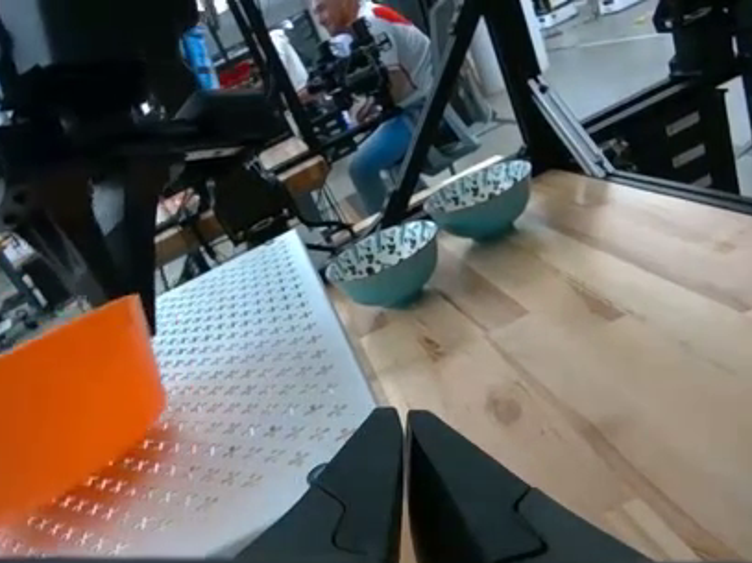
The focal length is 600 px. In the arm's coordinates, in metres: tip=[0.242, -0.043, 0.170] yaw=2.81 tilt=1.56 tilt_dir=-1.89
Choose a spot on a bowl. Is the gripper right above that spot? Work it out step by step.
Bowl: pixel (4, 434)
Spot straight below the gripper: below the image
Offset right in the image ≈ -0.115 m
Offset up in the image ≈ 0.055 m
Image right, in the arm's axes = (cos(yaw), sin(yaw)) = (cos(2.81), sin(2.81)) = (-0.946, 0.326)
Image up, in the arm's axes = (-sin(yaw), cos(yaw)) = (-0.326, -0.946)
Move = offset right × image right + offset up × image up = -0.115 × (-0.946, 0.326) + 0.055 × (-0.326, -0.946) = (0.091, -0.090) m
Target = tip + move = (0.242, -0.043) + (0.091, -0.090) = (0.333, -0.133) m
Length of the move = √(0.091² + (-0.090)²) = 0.128 m
Lined up (within 0.02 m)? 0.128 ≥ 0.02, so no
